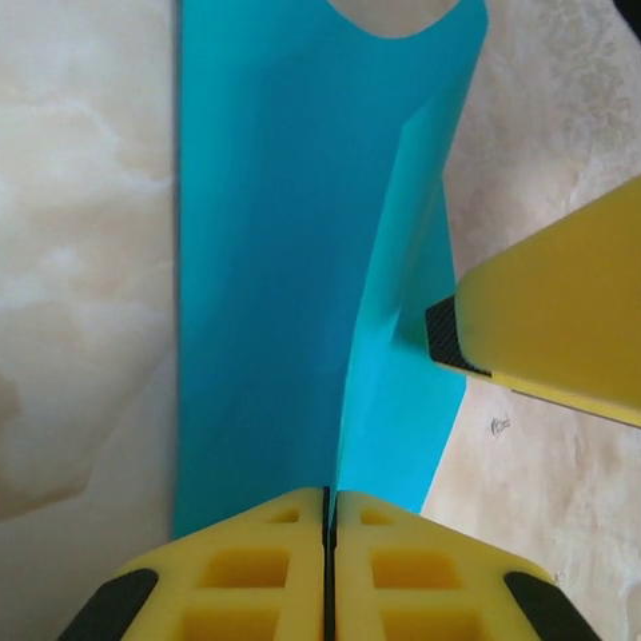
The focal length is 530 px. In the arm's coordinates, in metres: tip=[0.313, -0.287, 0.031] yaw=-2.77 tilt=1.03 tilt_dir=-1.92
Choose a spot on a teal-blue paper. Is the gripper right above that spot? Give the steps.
Teal-blue paper: at (318, 123)
Spot straight below the gripper: (271, 510)
Gap right in the picture ≈ 0.008 m
Gap up in the picture ≈ 0.089 m
Picture right, in the arm's axes = (cos(yaw), sin(yaw)) = (cos(-2.77), sin(-2.77)) = (-0.932, -0.363)
Picture up, in the arm's axes = (-sin(yaw), cos(yaw)) = (0.363, -0.932)
Move = gap right × picture right + gap up × picture up = 0.008 × (-0.932, -0.363) + 0.089 × (0.363, -0.932) = (0.025, -0.086) m
Goal = tip + move = (0.313, -0.287) + (0.025, -0.086) = (0.338, -0.373) m
Distance to move = √(0.025² + (-0.086)²) = 0.090 m
Lined up (within 0.02 m)? 0.090 ≥ 0.02, so no
